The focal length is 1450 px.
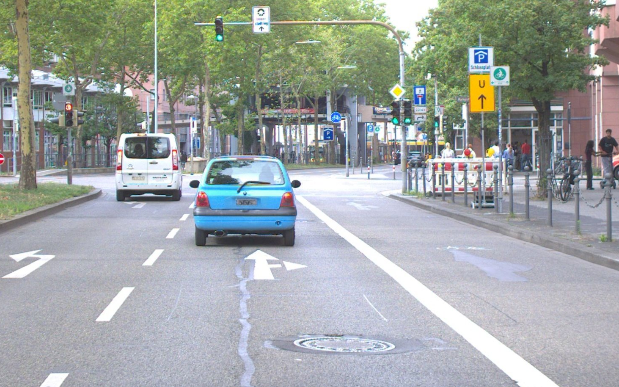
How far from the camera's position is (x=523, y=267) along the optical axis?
1812 centimetres

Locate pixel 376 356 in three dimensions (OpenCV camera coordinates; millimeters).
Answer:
(480, 1161, 10431)

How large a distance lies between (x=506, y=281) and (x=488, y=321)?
3.74m

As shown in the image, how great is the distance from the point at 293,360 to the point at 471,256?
9860 millimetres

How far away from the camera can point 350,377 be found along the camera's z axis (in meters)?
9.62

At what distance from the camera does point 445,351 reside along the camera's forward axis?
10733 millimetres

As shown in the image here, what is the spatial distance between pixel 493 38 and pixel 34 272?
23.5 meters

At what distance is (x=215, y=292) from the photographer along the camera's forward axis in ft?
48.6

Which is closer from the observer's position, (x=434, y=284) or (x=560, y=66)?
(x=434, y=284)

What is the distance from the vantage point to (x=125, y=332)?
11628 mm

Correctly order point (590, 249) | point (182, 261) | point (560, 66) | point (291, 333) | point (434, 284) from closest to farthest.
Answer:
1. point (291, 333)
2. point (434, 284)
3. point (182, 261)
4. point (590, 249)
5. point (560, 66)

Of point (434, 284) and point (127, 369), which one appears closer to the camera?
point (127, 369)

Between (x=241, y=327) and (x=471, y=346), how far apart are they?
202cm

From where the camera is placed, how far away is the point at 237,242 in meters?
22.1

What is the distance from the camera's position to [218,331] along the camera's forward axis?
11792mm

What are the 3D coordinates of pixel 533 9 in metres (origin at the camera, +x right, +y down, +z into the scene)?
(5.65, -4.61, 36.62)

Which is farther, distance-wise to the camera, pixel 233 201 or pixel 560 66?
pixel 560 66

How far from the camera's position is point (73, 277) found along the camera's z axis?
53.4 feet

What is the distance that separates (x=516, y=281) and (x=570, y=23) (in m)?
21.9

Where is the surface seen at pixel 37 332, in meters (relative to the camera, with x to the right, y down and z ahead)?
(-2.21, 1.12, 11.74)

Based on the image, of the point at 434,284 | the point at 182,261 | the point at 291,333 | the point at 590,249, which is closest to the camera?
the point at 291,333

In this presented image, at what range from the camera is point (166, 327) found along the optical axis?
12.0 metres

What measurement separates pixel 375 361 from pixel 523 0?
2792 cm
